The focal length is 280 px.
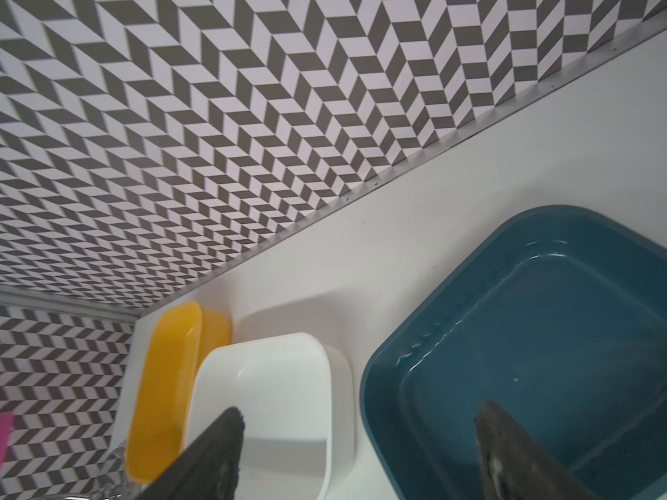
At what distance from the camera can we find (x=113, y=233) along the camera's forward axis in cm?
49.4

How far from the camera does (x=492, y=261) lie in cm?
25.6

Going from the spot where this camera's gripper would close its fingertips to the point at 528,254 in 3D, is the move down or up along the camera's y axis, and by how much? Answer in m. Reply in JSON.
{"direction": "up", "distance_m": 0.049}

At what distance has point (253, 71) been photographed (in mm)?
304

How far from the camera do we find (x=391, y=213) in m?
0.37

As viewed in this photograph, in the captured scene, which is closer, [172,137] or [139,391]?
[172,137]

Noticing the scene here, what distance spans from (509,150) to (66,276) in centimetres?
83.0

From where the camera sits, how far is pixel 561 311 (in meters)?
0.24

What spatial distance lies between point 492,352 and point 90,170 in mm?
531

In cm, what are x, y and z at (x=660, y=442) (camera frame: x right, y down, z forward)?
(21.6, 11.9, 18.4)

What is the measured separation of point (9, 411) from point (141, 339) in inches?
9.32

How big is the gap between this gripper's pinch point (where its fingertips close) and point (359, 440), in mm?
242

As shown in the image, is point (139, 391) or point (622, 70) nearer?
point (622, 70)

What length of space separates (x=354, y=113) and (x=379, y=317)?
0.785 ft

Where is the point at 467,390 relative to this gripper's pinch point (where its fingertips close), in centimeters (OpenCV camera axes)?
(12.0, 6.9, 16.5)

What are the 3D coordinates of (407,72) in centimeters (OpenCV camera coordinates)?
(8.5, -18.8, 32.4)

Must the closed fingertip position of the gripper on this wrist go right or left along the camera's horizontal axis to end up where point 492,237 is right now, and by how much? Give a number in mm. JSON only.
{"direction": "right", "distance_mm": 134}

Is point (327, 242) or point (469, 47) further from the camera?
point (327, 242)

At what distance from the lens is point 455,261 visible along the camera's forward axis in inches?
11.98

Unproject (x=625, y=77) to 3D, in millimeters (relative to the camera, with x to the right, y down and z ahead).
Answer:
(285, -158, 280)

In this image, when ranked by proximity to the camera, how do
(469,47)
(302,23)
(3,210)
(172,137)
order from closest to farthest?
(302,23) → (469,47) → (172,137) → (3,210)

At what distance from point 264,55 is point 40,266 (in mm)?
622

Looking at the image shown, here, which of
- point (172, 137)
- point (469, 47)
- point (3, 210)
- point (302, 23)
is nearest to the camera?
point (302, 23)

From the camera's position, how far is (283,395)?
0.36m

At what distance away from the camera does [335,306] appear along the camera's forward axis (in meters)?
0.36

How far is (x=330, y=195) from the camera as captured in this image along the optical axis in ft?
1.52

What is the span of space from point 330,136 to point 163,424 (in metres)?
0.52
